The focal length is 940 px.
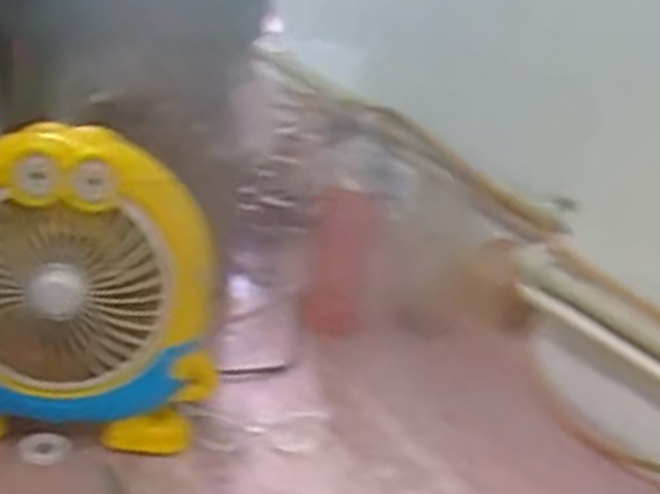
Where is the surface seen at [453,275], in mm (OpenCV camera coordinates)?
(144, 33, 1110)

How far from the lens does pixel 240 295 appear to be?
3.703 feet

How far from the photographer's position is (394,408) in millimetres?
960

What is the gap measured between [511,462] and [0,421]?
47.4 cm

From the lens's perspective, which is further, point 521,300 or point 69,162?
point 521,300

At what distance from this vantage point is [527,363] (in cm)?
103.8

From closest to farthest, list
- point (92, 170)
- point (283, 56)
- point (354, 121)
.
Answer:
point (92, 170), point (354, 121), point (283, 56)

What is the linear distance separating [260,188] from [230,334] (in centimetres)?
36.6

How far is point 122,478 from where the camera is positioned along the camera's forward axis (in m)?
0.783

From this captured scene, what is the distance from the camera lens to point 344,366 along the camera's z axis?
1011 millimetres

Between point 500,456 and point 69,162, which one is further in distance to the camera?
point 500,456

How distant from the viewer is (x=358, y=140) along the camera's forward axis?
1.486 meters

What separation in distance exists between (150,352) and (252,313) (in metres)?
0.318

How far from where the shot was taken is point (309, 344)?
3.428 feet

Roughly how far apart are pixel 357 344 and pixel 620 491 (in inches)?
12.40

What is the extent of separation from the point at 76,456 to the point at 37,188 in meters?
0.242

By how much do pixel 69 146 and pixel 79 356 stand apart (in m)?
0.197

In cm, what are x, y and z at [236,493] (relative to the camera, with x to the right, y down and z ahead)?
(-7.9, 20.8, 79.5)

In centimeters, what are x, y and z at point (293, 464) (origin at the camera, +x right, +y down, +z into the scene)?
(-3.4, 19.8, 85.6)

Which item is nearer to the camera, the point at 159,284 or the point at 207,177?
the point at 159,284

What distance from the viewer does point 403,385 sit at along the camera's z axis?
99.3 cm

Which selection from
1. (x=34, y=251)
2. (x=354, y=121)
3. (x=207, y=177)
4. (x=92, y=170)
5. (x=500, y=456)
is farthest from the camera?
(x=354, y=121)

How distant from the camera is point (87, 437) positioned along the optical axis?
82.5cm
